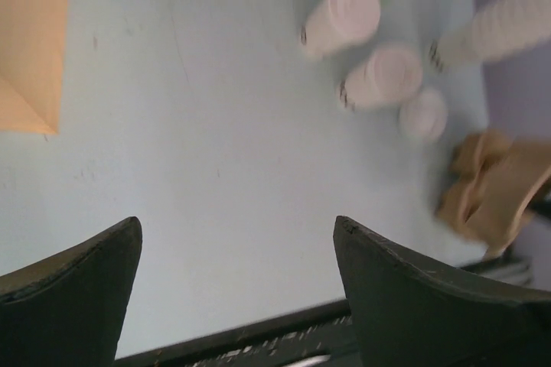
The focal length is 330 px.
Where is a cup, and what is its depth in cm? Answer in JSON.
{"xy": [340, 26], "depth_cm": 45.7}
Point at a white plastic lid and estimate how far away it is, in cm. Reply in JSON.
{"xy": [359, 15], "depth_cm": 46.3}
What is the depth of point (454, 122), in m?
0.686
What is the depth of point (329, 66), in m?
0.585
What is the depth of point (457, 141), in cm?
68.5
